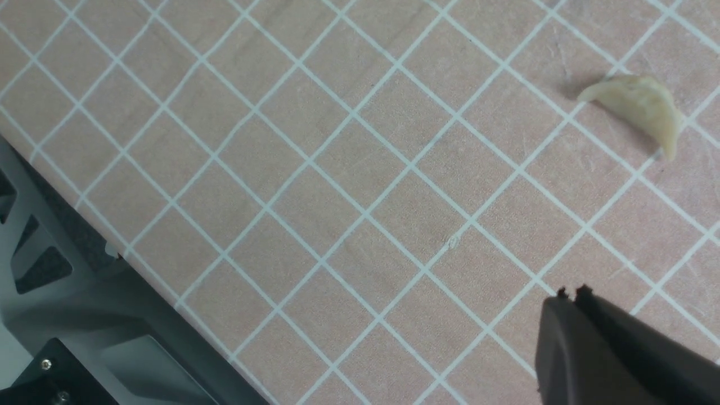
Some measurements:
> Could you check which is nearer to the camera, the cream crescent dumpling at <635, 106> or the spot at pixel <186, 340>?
cream crescent dumpling at <635, 106>
